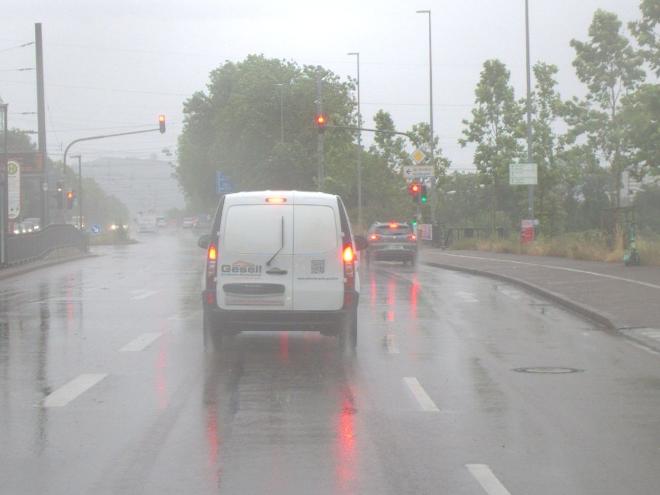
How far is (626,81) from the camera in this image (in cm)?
5650

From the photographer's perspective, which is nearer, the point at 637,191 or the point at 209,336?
the point at 209,336

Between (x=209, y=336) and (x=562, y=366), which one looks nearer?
(x=562, y=366)

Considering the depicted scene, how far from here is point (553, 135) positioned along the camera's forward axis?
70.0 metres

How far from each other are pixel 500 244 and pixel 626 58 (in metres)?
20.0

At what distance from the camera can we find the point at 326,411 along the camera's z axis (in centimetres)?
1933

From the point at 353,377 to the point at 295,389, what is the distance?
0.69 meters

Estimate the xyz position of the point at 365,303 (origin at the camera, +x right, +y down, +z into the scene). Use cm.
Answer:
(38, 60, 1943)

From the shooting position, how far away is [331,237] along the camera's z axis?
63.5 ft

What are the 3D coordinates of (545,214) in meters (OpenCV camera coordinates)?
(7.83, -1.18, 65.74)

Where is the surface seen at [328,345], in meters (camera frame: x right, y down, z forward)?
(-0.02, 1.04, 19.42)

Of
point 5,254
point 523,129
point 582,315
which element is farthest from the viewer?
point 523,129

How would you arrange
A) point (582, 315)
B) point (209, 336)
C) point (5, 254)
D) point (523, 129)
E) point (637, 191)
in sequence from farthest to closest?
point (523, 129) → point (637, 191) → point (5, 254) → point (582, 315) → point (209, 336)

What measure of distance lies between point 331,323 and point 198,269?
1532mm

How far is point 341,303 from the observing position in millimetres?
19337

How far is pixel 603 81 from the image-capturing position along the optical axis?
187 ft

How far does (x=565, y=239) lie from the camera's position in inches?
2744

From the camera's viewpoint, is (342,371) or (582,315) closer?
(342,371)

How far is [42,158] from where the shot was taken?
6530cm

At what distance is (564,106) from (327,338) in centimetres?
5223

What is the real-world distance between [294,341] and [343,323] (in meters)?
0.57

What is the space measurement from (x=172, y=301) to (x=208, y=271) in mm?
497

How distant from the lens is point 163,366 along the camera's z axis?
17921 millimetres
